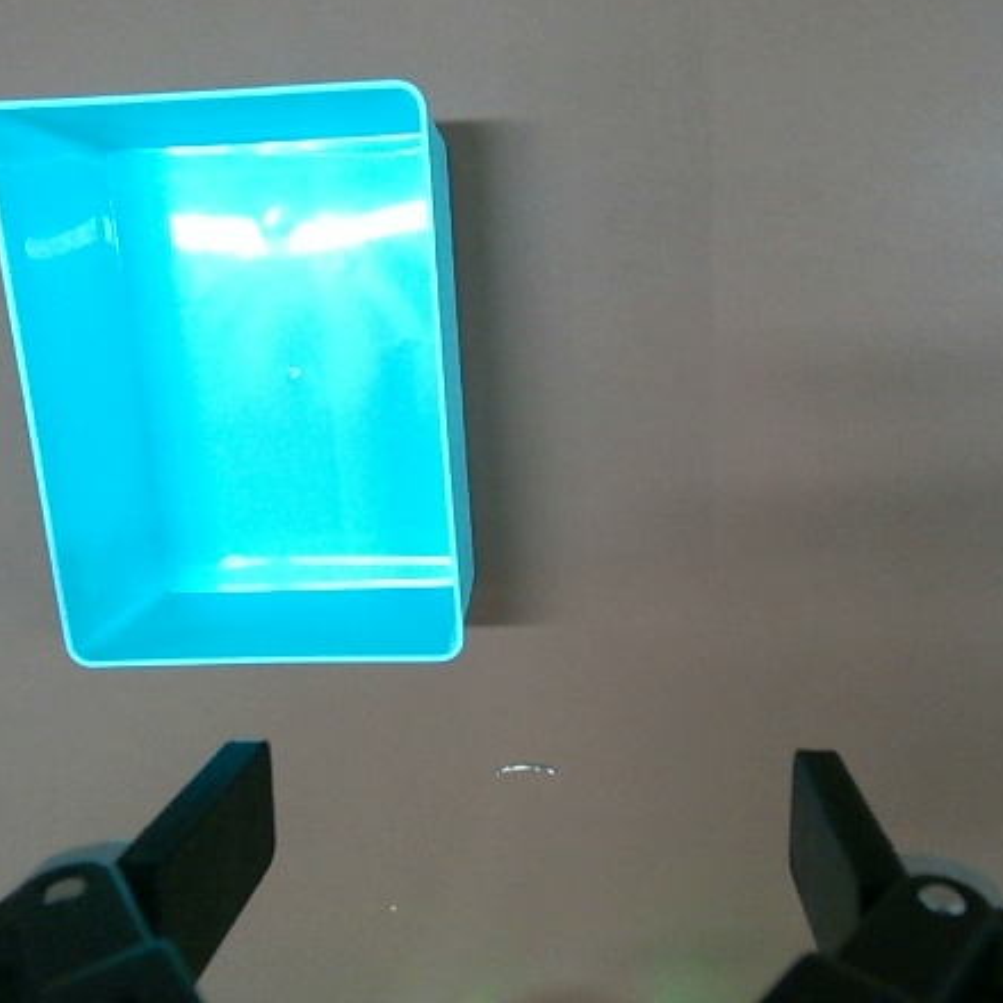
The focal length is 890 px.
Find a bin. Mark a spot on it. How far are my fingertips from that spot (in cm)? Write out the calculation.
Where the fingertips would meet: at (533, 799), depth ≈ 16.4 cm
Bin: at (229, 379), depth ≈ 59.3 cm
Forward = object depth − fingertip depth = 59.3 − 16.4 = 42.9 cm
Right of the fingertips ≈ -23.2 cm
Down from the fingertips ≈ -12.0 cm
Total distance = √(forward² + right² + down²) = √(42.9² + (-23.2)² + (-12.0)²) = 50.2 cm
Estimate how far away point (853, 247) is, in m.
0.563
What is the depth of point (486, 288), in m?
0.575
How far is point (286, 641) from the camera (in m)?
0.542
